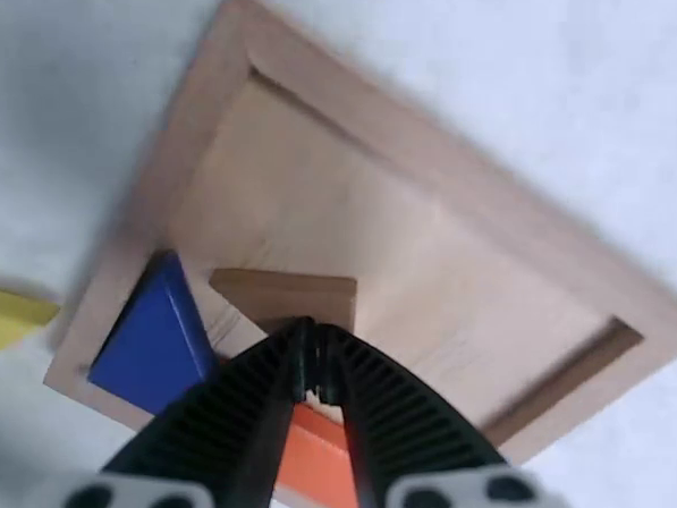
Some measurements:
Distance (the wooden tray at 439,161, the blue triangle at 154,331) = 7.9 centimeters.
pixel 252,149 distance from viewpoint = 10.3 centimeters.
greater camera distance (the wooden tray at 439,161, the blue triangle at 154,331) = The blue triangle.
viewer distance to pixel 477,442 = 8.8 centimeters.
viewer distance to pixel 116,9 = 9.0 centimeters.
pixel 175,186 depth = 10.6 centimeters.
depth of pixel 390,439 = 8.9 centimeters.
